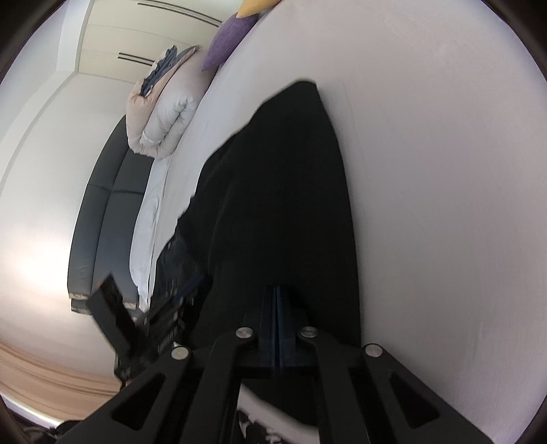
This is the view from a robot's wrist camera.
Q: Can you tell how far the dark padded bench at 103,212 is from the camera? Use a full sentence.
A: The photo places the dark padded bench at 103,212 at a depth of 1.395m.
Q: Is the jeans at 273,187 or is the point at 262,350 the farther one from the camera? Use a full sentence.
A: When the jeans at 273,187 and the point at 262,350 are compared by camera distance, the farther is the jeans at 273,187.
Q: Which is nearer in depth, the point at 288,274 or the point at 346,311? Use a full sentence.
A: For the point at 288,274 versus the point at 346,311, closer to the camera is the point at 346,311.
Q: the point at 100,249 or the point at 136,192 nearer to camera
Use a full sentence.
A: In the depth comparison of the point at 100,249 and the point at 136,192, the closer one is the point at 100,249.
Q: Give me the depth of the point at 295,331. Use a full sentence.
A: The point at 295,331 sits 0.083m from the camera.
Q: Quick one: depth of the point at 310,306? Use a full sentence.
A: The photo places the point at 310,306 at a depth of 0.115m.
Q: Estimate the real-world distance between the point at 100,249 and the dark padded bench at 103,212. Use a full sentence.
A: The vector from the point at 100,249 to the dark padded bench at 103,212 has a length of 0.337m.
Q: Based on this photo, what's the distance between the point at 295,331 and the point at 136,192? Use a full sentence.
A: The point at 295,331 and the point at 136,192 sit about 1.991m from each other.
